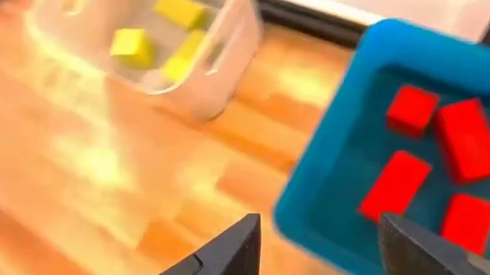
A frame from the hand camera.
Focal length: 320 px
- Would the white bin located at (78, 19) be on the left or right hand side of a person looking over the camera's shoulder?
a: right b: left
- b: left
- If I nudge the dark red block located at (410, 112) horizontally to increase its separation from the gripper, does it move left or right?
a: left b: right
- b: right
